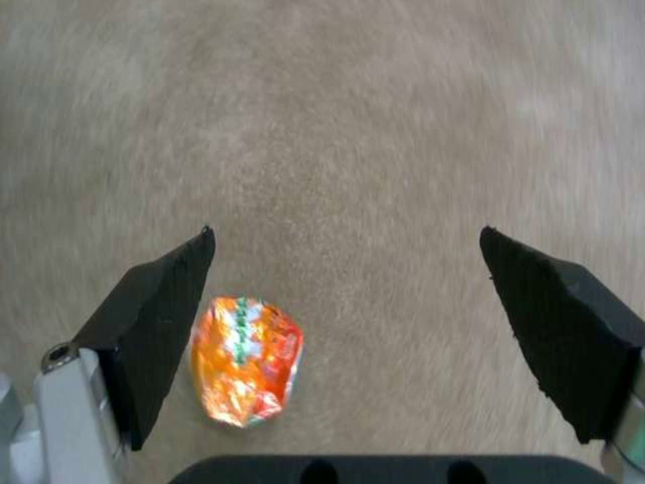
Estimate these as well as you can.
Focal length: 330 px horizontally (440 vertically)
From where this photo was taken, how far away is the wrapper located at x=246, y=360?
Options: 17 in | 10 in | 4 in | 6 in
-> 10 in
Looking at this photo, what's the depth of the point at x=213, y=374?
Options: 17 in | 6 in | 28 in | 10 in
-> 10 in
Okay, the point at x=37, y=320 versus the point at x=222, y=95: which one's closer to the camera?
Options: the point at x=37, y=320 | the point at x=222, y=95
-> the point at x=37, y=320
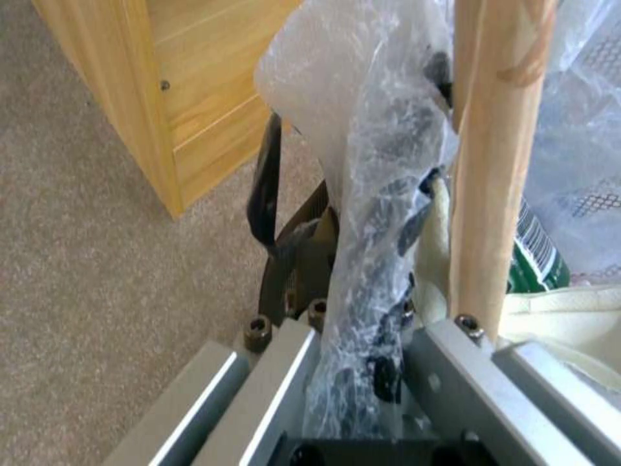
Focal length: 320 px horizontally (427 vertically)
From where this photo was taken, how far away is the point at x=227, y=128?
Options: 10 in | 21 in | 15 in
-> 15 in
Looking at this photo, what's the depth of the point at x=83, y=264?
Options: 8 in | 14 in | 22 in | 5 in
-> 14 in
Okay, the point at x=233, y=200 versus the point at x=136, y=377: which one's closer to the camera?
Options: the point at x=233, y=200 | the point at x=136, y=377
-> the point at x=136, y=377
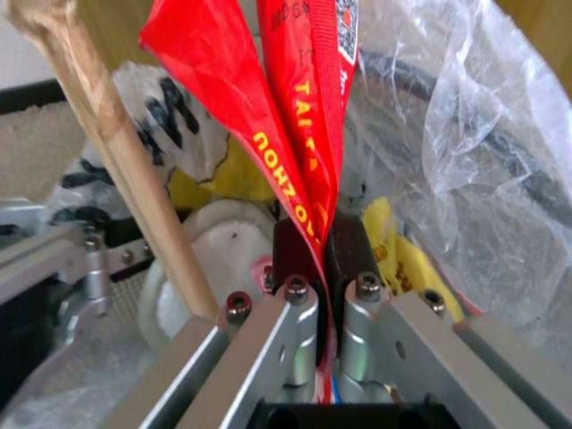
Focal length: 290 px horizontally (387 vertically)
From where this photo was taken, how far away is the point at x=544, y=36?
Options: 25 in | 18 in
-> 18 in
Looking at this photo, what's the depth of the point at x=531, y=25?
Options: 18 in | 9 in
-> 18 in
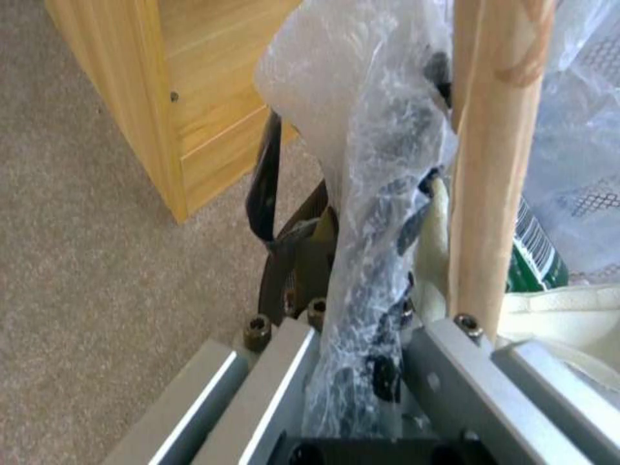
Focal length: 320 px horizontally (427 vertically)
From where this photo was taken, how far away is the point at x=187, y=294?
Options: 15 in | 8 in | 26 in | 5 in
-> 15 in
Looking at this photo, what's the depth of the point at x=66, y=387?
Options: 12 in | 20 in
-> 12 in
